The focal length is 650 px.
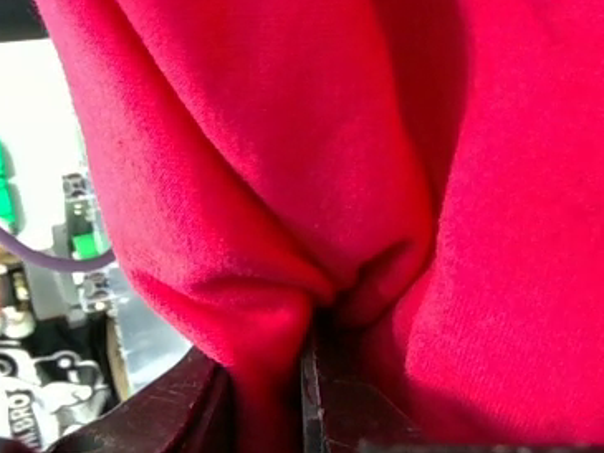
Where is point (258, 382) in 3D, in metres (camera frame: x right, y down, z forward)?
(-0.007, 0.026, 0.106)

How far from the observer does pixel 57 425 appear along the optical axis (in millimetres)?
934

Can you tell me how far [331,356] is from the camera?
0.357 ft

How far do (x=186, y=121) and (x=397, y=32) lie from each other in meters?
0.04

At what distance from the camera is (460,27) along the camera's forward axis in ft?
0.34

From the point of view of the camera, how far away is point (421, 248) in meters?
0.11

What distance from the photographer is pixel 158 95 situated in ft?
0.31

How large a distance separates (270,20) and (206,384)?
0.05 metres

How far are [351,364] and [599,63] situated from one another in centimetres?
5.9

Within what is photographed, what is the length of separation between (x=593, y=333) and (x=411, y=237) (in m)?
0.03

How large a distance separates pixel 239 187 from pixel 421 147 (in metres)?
0.03

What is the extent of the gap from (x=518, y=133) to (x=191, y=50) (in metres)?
0.05

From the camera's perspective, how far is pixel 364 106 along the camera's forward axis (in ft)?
0.32

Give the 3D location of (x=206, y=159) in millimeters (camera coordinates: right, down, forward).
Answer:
(-14, -10, 96)

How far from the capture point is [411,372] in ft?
0.34

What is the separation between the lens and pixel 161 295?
0.349 feet

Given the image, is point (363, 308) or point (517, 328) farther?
point (363, 308)

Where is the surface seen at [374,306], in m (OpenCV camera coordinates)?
(0.013, 0.014, 0.113)

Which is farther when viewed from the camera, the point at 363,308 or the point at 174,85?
the point at 363,308

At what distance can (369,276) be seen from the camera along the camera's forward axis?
0.11 meters
